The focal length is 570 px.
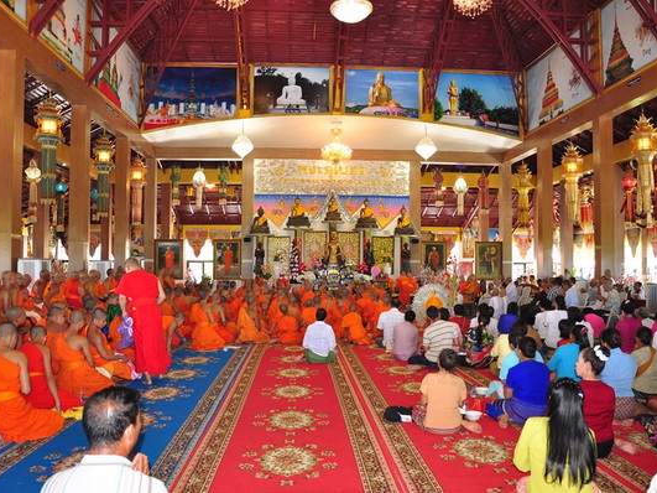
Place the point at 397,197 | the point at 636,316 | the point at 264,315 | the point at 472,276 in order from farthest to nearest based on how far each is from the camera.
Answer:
the point at 397,197 > the point at 472,276 > the point at 264,315 > the point at 636,316

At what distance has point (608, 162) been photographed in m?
12.7

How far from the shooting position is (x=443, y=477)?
3.74m

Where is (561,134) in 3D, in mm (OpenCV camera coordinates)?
(6046, -2910, 14695)

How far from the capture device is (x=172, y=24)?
606 inches

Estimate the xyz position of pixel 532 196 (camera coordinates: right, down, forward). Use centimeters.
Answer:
(848, -208, 2350)

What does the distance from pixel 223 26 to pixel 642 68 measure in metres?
10.4

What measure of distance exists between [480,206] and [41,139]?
14.3 meters

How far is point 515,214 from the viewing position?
93.8ft

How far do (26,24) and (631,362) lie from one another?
9826 mm

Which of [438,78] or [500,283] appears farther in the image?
[438,78]

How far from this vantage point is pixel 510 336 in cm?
517

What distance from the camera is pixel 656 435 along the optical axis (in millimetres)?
4352

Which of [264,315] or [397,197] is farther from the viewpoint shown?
[397,197]

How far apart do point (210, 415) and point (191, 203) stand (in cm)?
2336

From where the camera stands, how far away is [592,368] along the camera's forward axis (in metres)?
3.82

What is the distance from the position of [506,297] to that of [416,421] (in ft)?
25.5

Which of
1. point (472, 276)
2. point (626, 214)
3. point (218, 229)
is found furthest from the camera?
point (218, 229)

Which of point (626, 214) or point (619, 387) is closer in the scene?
point (619, 387)

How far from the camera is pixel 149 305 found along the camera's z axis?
6378 millimetres

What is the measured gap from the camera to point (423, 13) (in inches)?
591

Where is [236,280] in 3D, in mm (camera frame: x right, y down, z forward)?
(-2964, 1103, 18511)

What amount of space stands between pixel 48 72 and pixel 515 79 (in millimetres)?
12610
